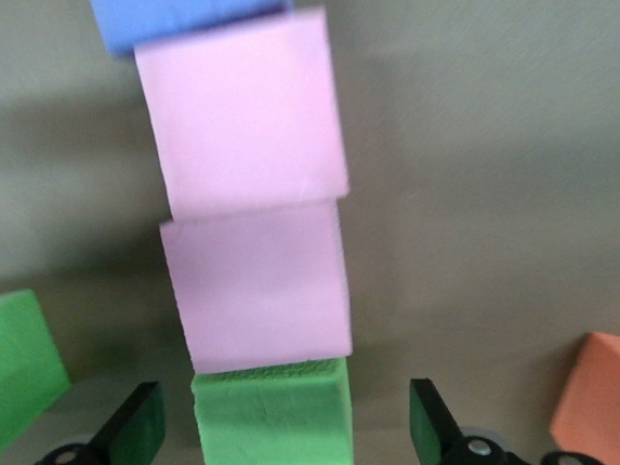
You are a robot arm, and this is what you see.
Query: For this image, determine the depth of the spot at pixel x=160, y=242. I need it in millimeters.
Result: 215 mm
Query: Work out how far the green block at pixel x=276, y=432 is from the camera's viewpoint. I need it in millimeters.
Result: 165 mm
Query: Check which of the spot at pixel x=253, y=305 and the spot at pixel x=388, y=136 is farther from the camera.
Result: the spot at pixel x=388, y=136
